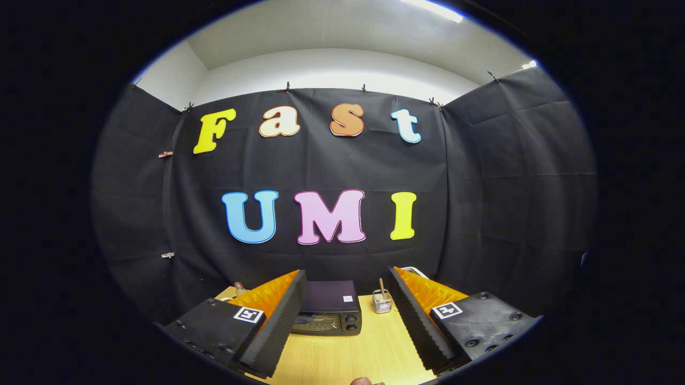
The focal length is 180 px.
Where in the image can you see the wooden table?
(369, 353)

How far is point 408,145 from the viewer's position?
1034mm

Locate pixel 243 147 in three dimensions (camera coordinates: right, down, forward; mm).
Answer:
(-622, -354, 873)

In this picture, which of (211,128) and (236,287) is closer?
(236,287)

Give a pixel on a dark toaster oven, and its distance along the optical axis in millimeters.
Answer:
(329, 309), 444 millimeters

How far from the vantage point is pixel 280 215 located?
87.9 cm

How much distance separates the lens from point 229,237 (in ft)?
2.69

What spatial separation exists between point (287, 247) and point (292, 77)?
4.731 feet

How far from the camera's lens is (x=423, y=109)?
1095 mm

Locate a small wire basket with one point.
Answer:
(382, 302)

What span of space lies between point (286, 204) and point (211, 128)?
854mm

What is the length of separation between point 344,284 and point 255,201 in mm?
666

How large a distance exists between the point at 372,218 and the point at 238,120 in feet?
3.67

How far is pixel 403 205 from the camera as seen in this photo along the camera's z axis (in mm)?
984

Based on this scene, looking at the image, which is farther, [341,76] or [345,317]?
[341,76]

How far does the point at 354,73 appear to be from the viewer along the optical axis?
1.10 meters

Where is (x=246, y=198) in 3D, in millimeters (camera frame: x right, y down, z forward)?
(-554, -9, 856)

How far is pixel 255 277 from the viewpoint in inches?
32.27

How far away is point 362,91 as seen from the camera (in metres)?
1.03
